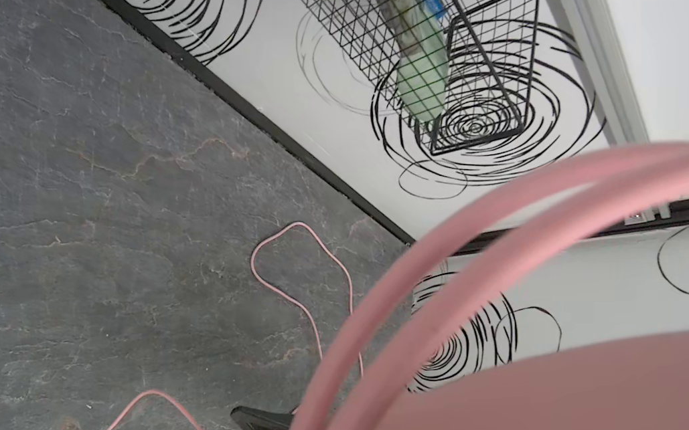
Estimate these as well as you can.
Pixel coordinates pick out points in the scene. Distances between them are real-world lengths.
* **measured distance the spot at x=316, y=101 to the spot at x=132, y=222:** 33 centimeters
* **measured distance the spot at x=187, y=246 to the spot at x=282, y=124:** 28 centimeters
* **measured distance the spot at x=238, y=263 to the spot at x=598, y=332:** 62 centimeters
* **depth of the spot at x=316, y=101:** 71 centimeters
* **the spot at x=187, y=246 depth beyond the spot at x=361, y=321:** 48 centimeters
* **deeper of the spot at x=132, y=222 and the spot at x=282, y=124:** the spot at x=282, y=124
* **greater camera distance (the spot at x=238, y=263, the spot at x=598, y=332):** the spot at x=598, y=332
